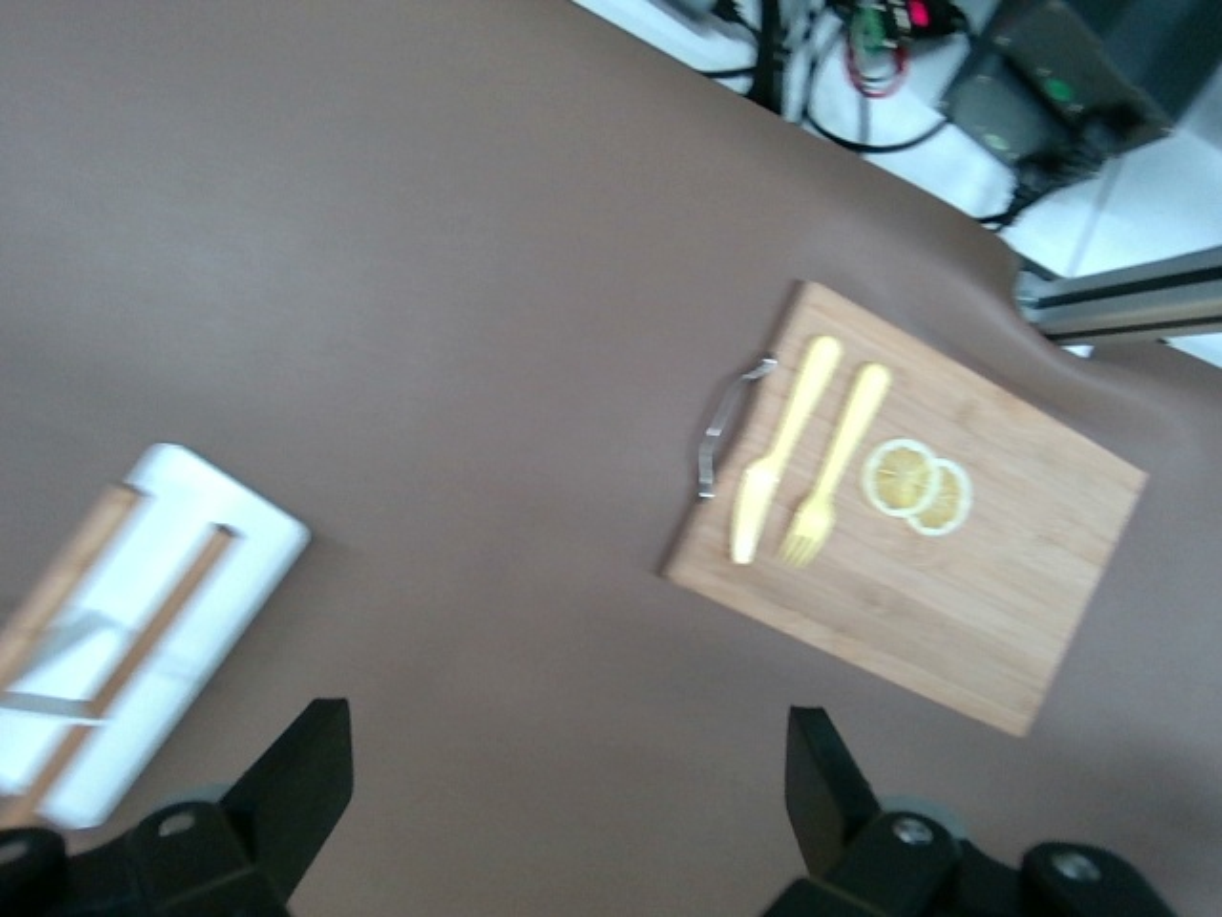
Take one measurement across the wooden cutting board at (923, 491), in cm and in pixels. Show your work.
Actual size: about 24.1 cm
Edges: (842, 657), (980, 376)
Size in the image = sqrt((980 - 842)^2 + (657 - 376)^2) = 313 px
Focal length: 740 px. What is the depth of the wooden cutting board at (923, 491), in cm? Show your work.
Depth = focal length * actual size / size in the image = 740 * 24.1 / 313 = 57.0 cm
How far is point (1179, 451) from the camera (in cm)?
61.6
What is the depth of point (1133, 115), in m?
0.52
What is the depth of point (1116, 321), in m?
0.50
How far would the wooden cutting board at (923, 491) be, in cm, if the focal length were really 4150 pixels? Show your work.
Depth = focal length * actual size / size in the image = 4150 * 24.1 / 313 = 319.5 cm
